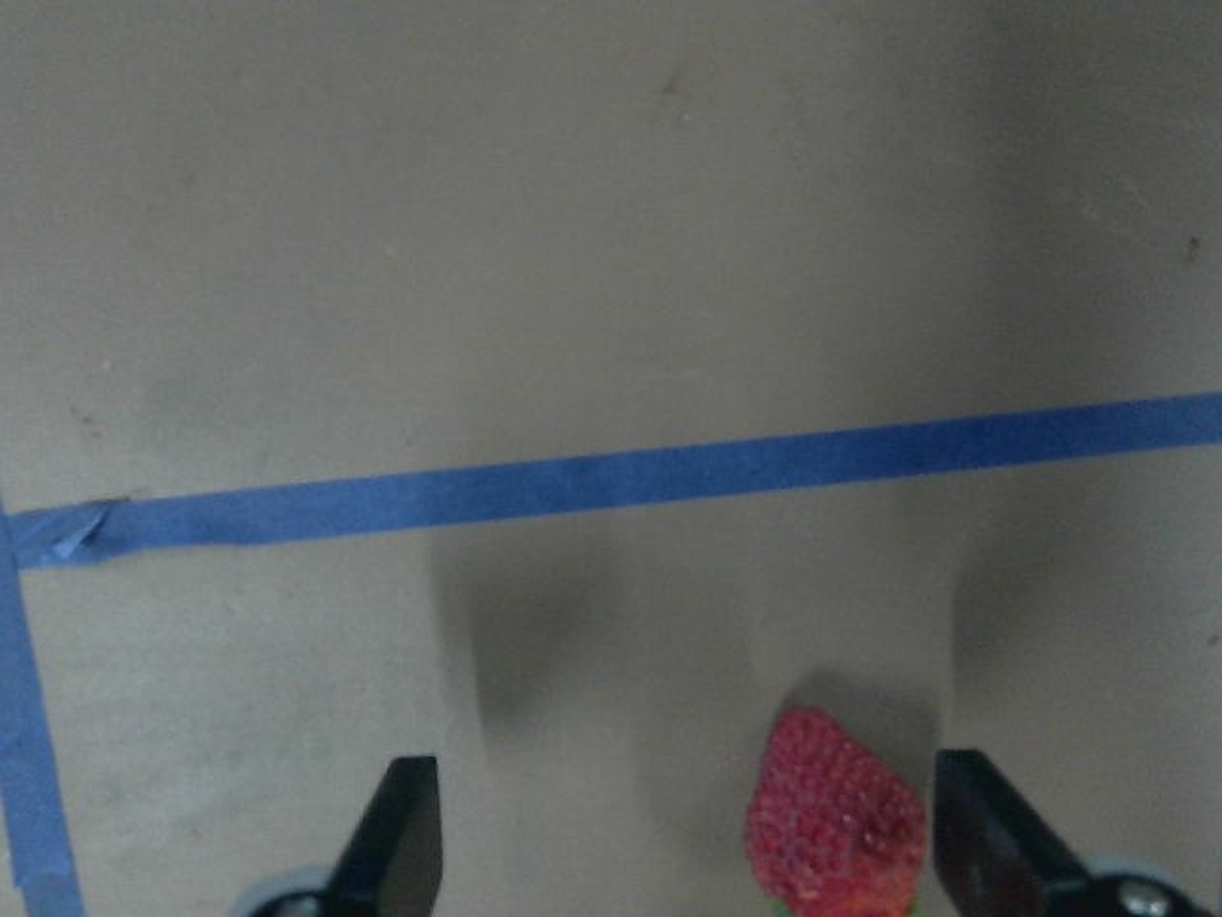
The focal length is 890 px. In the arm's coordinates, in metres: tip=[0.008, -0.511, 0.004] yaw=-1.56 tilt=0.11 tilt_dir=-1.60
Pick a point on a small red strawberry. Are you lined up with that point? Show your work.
Small red strawberry: at (833, 820)
Going straight down, the gripper lands at: (671, 755)
Offset right in the image: about 0.023 m
Offset up in the image: about -0.002 m
Image right, in the arm's axes = (cos(yaw), sin(yaw)) = (cos(-1.56), sin(-1.56)) = (0.011, -1.000)
Image up, in the arm's axes = (-sin(yaw), cos(yaw)) = (1.000, 0.011)
Move = offset right * image right + offset up * image up = 0.023 * (0.011, -1.000) + (-0.002) * (1.000, 0.011) = (-0.002, -0.023) m
Goal = tip + move = (0.008, -0.511) + (-0.002, -0.023) = (0.006, -0.534) m
Length of the move = sqrt((-0.002)^2 + (-0.023)^2) = 0.023 m
Lined up (within 0.02 m)? 0.023 >= 0.02, so no
